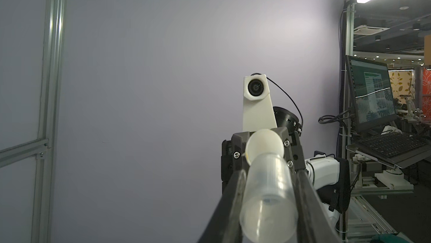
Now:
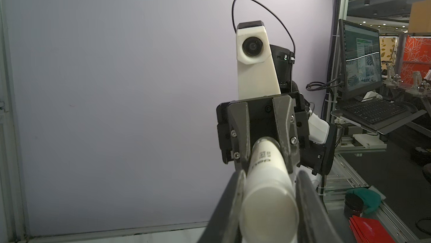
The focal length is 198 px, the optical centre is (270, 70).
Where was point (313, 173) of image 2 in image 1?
[330, 209]
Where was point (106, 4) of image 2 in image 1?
[141, 51]
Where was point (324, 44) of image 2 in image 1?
[334, 79]
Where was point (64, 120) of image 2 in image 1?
[94, 157]
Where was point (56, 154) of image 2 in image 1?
[83, 190]
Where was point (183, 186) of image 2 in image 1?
[197, 227]
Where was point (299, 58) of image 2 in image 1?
[310, 93]
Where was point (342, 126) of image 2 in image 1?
[360, 162]
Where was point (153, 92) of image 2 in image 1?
[174, 129]
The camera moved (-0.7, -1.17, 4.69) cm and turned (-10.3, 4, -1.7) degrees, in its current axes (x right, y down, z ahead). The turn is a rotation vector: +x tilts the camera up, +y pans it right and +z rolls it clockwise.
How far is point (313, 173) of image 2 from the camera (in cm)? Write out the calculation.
Match in image 1: (330, 209)
Lens distortion: small, but non-square pixels can throw off triangulation
Depth ≈ 50.1 cm
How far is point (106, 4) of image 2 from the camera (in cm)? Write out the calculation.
Match in image 1: (141, 51)
Lens distortion: small
Without the rotation = (141, 51) rotated by (10.3, -4, 1.7) degrees = (116, 8)
Parallax in x = 116 − 106 = 10 px
Pixels from centre = 116 − 270 = -154 px
Depth = (focal length × move right − pixels from centre × move ahead) / parallax = (198 × (-0.7) − (-154) × 4.69) / 10 = (-138.6 − (-722.26)) / 10 = 583.66 / 10 = 58.4 cm
